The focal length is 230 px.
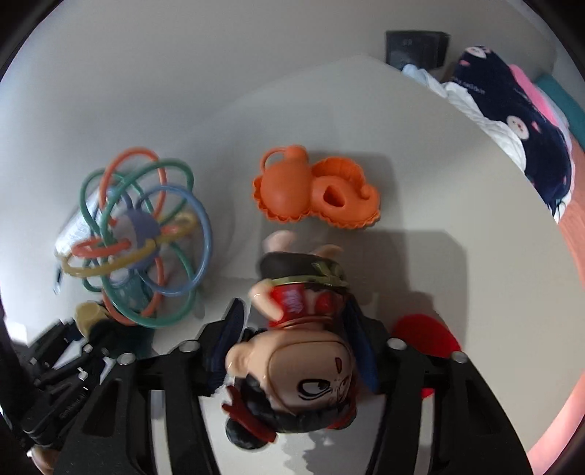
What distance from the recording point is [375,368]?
0.067m

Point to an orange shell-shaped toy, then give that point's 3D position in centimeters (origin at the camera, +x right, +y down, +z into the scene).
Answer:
[314, 190], at (1.3, -3.3, 13.1)

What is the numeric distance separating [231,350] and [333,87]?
0.263 metres

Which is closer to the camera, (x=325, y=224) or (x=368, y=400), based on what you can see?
(x=368, y=400)

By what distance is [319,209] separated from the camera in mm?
132

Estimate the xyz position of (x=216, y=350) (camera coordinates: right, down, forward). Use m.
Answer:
(-0.029, 0.040, 0.075)

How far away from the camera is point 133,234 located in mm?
103

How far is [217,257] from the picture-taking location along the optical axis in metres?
0.159

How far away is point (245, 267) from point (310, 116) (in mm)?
155

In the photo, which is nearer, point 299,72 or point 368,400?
point 368,400

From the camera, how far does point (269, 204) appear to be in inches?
5.50

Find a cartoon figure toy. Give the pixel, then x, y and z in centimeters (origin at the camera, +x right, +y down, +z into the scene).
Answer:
[293, 365], at (0.0, 4.3, 7.2)

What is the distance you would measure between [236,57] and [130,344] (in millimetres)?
293

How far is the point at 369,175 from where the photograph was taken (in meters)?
0.155

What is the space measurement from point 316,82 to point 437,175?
0.584 feet

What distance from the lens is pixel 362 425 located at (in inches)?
3.88

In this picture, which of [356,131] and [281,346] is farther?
[356,131]

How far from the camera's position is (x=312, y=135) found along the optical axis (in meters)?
0.181

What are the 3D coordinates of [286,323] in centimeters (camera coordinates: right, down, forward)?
(-0.3, 3.2, 8.8)
